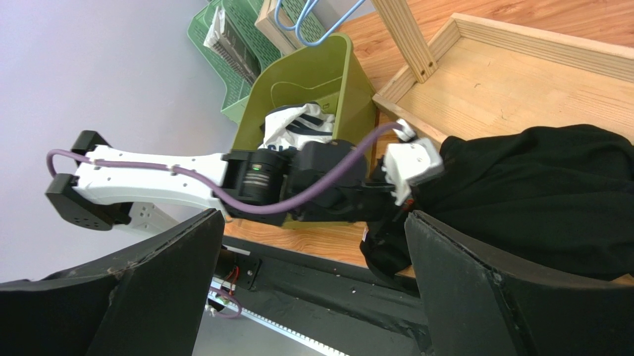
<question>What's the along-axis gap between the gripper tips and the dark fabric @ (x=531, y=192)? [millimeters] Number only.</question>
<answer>161</answer>
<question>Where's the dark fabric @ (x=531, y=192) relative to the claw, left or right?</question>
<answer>right</answer>
